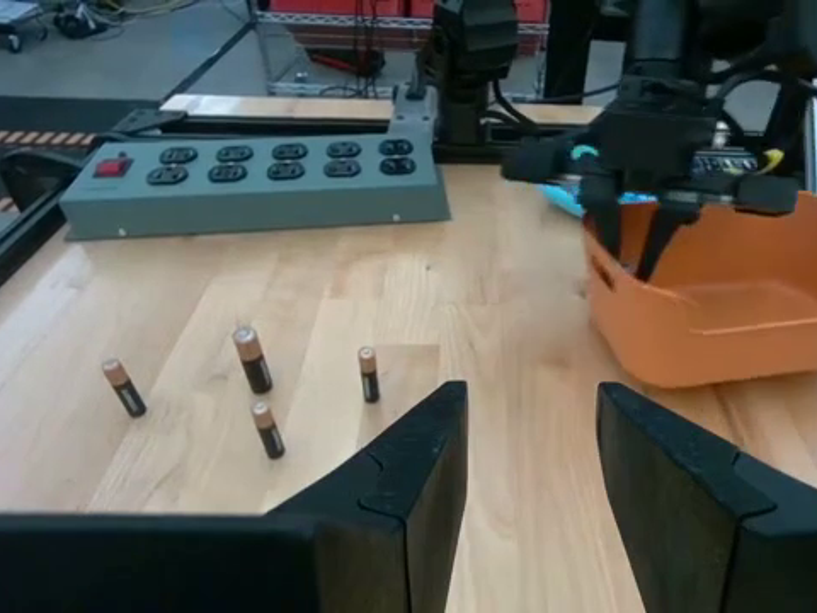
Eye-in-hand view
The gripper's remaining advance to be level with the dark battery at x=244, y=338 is 0.21 m.
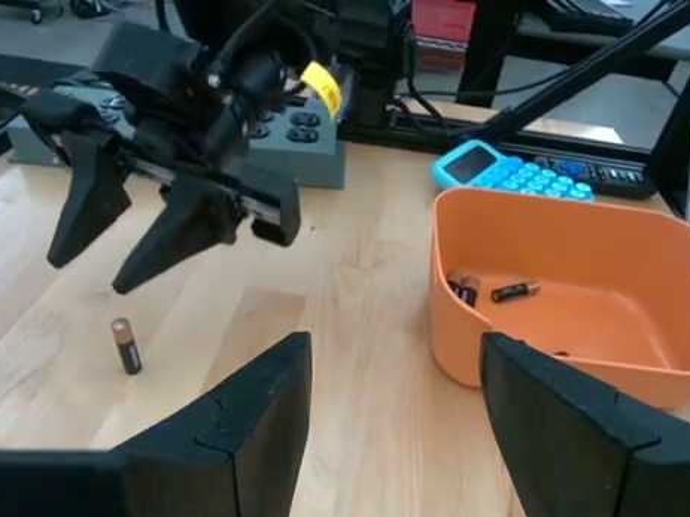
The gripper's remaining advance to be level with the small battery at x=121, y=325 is 0.16 m.
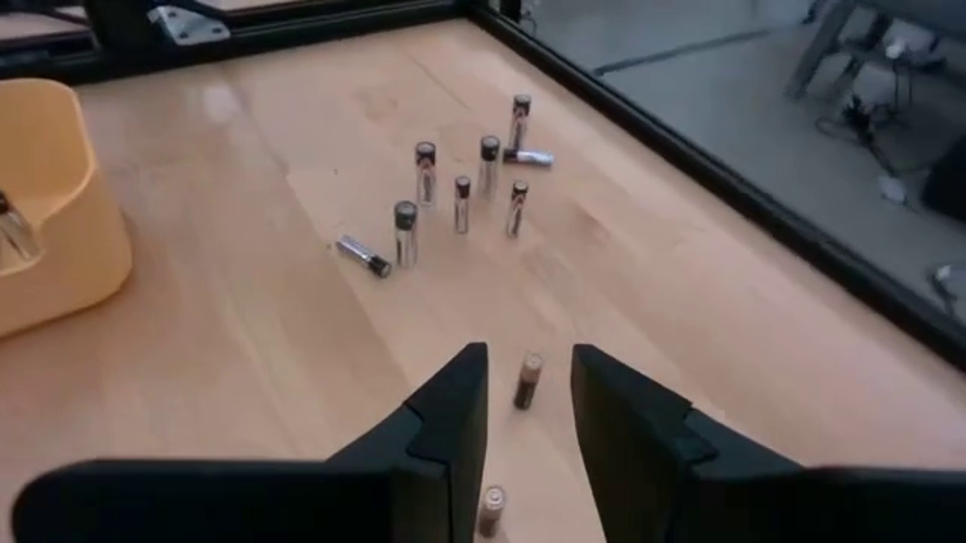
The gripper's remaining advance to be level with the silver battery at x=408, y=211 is 0.19 m.
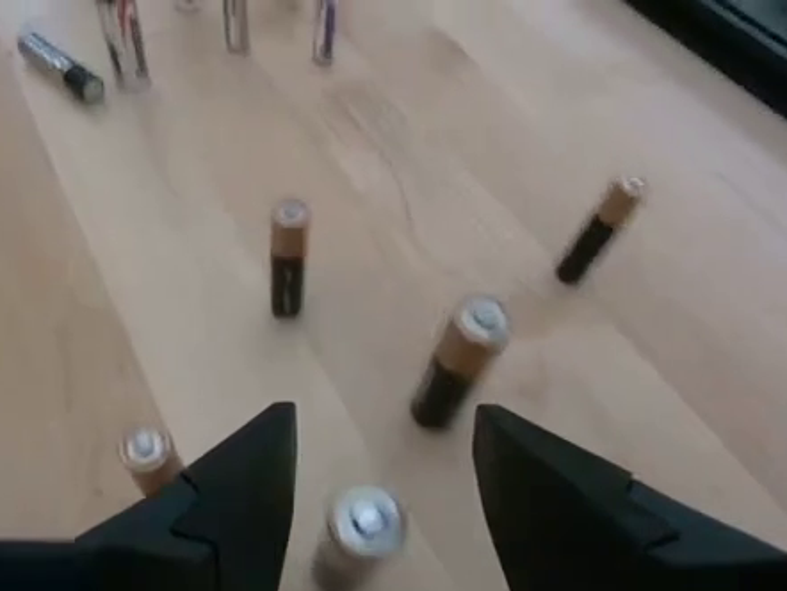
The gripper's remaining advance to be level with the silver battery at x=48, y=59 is 0.15 m.
